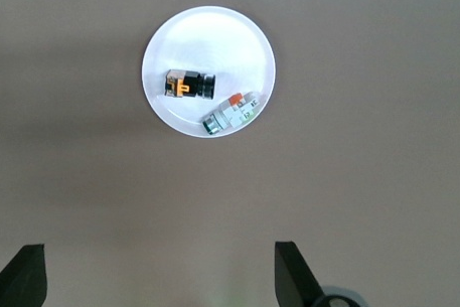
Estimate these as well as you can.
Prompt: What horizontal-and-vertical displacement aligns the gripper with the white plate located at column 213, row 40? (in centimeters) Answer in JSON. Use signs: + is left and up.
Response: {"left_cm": -5.4, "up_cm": 10.9}

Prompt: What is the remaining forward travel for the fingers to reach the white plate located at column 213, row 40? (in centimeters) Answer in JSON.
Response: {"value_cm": 39.0}

